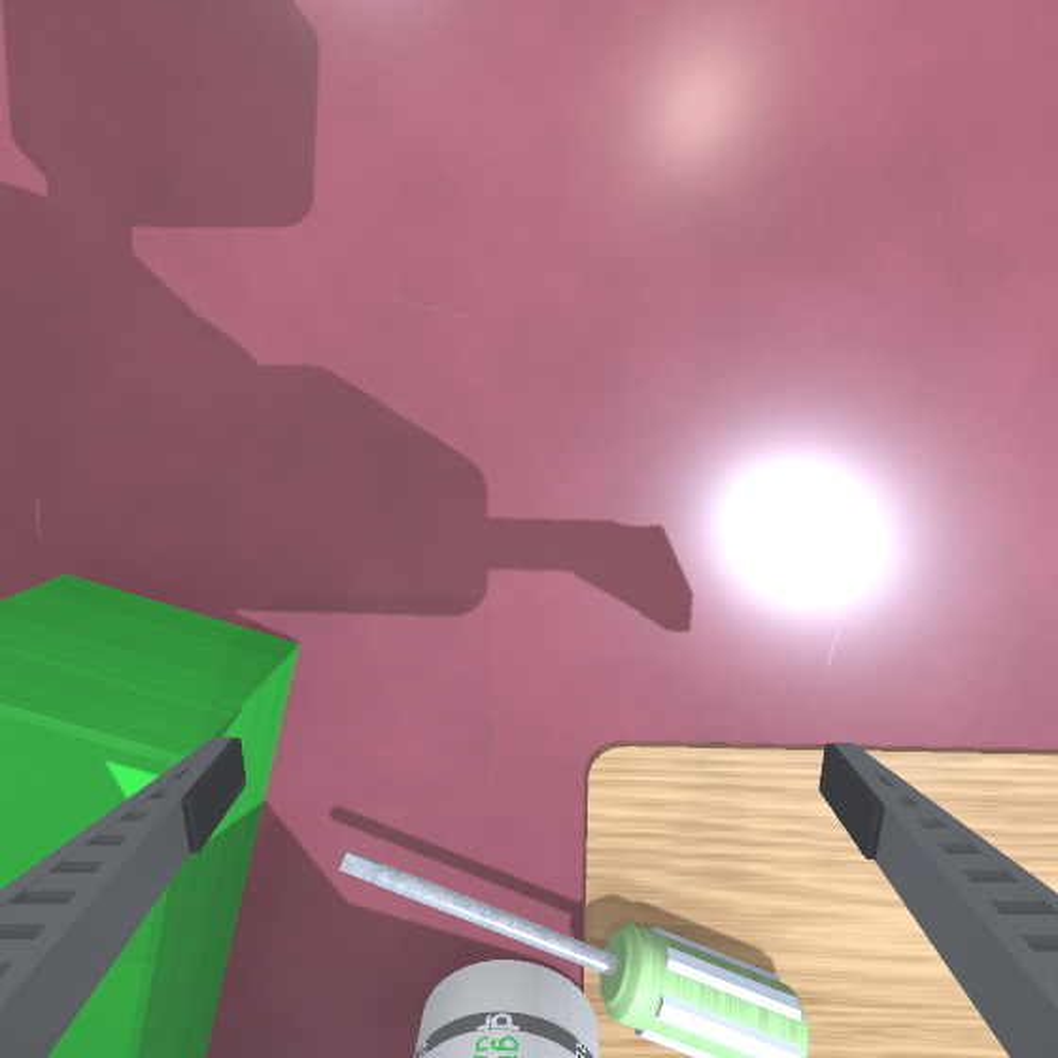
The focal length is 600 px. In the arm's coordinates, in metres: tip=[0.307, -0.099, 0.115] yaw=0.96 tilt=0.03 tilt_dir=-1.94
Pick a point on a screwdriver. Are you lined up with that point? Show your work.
Screwdriver: pixel (645, 977)
Where the gripper would land: (538, 649)
Gap right in the picture ~ 0.028 m
Gap up in the picture ~ -0.080 m
Picture right, in the arm's axes = (cos(yaw), sin(yaw)) = (cos(0.96), sin(0.96)) = (0.574, 0.819)
Picture up, in the arm's axes = (-sin(yaw), cos(yaw)) = (-0.819, 0.574)
Move = gap right * picture right + gap up * picture up = 0.028 * (0.574, 0.819) + (-0.080) * (-0.819, 0.574) = (0.082, -0.023) m
Goal = tip + move = (0.307, -0.099) + (0.082, -0.023) = (0.389, -0.122) m
Length of the move = sqrt(0.082**2 + (-0.023)**2) = 0.085 m
Lined up (within 0.02 m)? 0.085 >= 0.02, so no
